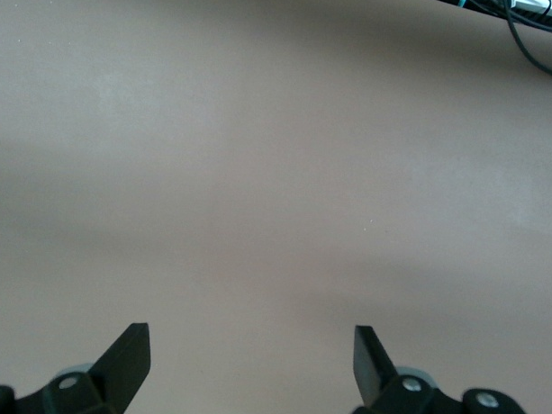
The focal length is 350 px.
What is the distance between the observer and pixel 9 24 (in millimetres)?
514

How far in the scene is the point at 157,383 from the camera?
564 mm

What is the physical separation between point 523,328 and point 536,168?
0.848 ft

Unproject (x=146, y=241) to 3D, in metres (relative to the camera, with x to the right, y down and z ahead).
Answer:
(-0.202, 0.054, 0.543)

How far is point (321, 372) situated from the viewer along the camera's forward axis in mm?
563

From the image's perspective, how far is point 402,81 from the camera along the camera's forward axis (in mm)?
524

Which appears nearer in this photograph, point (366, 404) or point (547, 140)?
point (366, 404)

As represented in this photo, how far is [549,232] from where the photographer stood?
21.44 inches

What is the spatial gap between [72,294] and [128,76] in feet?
1.16

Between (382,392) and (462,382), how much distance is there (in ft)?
1.90

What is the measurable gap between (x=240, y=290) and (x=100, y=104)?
1.168ft

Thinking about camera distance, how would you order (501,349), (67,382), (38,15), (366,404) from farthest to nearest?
(501,349), (38,15), (366,404), (67,382)

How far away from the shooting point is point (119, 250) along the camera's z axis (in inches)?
21.43

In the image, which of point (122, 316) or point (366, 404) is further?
point (122, 316)

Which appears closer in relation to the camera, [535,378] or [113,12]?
[113,12]

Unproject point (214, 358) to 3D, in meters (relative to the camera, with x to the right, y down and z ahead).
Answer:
(-0.099, 0.245, 0.561)

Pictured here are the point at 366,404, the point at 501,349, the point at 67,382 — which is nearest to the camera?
the point at 67,382

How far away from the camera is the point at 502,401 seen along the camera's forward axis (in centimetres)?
9.4

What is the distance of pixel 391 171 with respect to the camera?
1.757ft

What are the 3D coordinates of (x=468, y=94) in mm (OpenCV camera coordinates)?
(294, -171, 526)

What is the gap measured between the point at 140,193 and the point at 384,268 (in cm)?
39.8

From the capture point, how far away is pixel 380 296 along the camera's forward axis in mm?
552

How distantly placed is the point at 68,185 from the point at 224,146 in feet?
0.81
